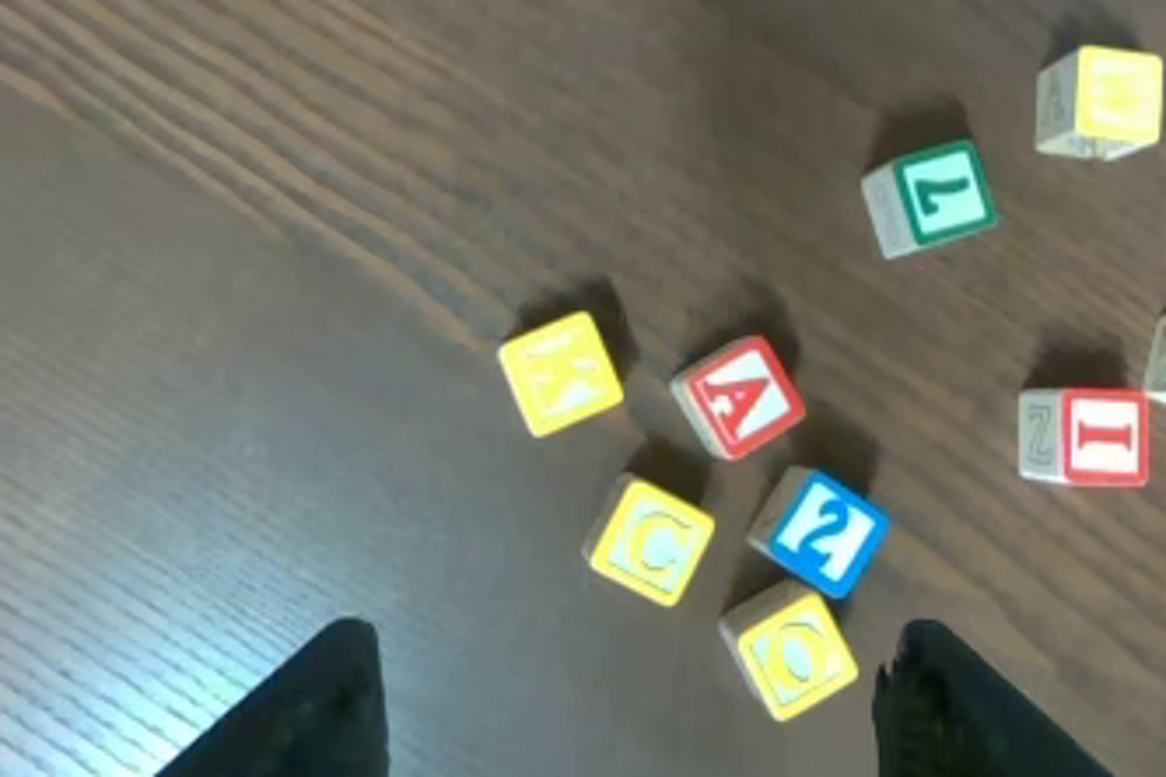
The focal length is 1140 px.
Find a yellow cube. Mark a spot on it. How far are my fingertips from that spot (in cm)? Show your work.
Where the fingertips would meet: at (612, 687), depth ~ 9.5 cm
Yellow cube: at (558, 365), depth ~ 34.8 cm
Forward = object depth - fingertip depth = 34.8 - 9.5 = 25.3 cm
Right of the fingertips ~ -1.9 cm
Down from the fingertips ~ -0.9 cm
Total distance = sqrt(forward**2 + right**2 + down**2) = sqrt(25.3**2 + (-1.9)**2 + (-0.9)**2) = 25.4 cm
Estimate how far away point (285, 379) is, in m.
0.37
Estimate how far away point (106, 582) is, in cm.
35.5
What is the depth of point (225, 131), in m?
0.37
